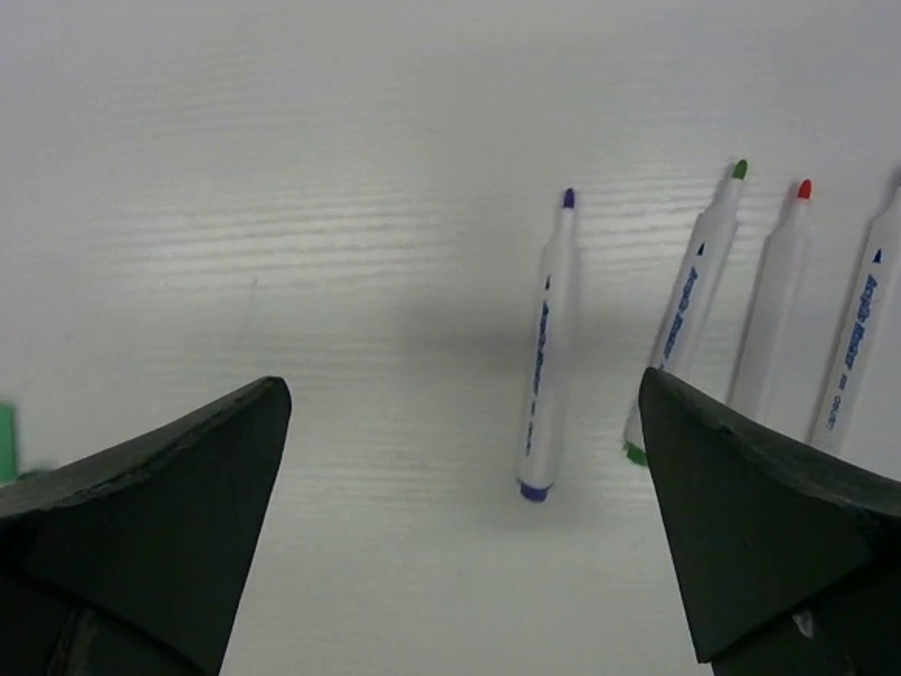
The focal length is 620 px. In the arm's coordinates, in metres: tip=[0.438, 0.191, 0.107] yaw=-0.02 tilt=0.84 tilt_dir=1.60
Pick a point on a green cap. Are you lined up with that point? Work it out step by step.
Green cap: at (0, 416)
Spot straight below the gripper: (482, 354)
Offset right in the picture ≈ -0.186 m
Offset up in the picture ≈ -0.023 m
Picture right, in the arm's axes = (cos(yaw), sin(yaw)) = (cos(-0.02), sin(-0.02)) = (1.000, -0.020)
Picture up, in the arm's axes = (-sin(yaw), cos(yaw)) = (0.020, 1.000)
Move = offset right × picture right + offset up × picture up = -0.186 × (1.000, -0.020) + (-0.023) × (0.020, 1.000) = (-0.186, -0.019) m
Target = tip + move = (0.438, 0.191) + (-0.186, -0.019) = (0.252, 0.172) m
Length of the move = √((-0.186)² + (-0.019)²) = 0.187 m
Lined up (within 0.02 m)? 0.187 ≥ 0.02, so no
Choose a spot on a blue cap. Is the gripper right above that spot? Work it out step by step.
Blue cap: at (534, 493)
Spot straight below the gripper: (482, 354)
Offset right in the picture ≈ 0.018 m
Offset up in the picture ≈ -0.052 m
Picture right, in the arm's axes = (cos(yaw), sin(yaw)) = (cos(-0.02), sin(-0.02)) = (1.000, -0.020)
Picture up, in the arm's axes = (-sin(yaw), cos(yaw)) = (0.020, 1.000)
Move = offset right × picture right + offset up × picture up = 0.018 × (1.000, -0.020) + (-0.052) × (0.020, 1.000) = (0.017, -0.052) m
Target = tip + move = (0.438, 0.191) + (0.017, -0.052) = (0.455, 0.139) m
Length of the move = √(0.017² + (-0.052)²) = 0.055 m
Lined up (within 0.02 m)? 0.055 ≥ 0.02, so no
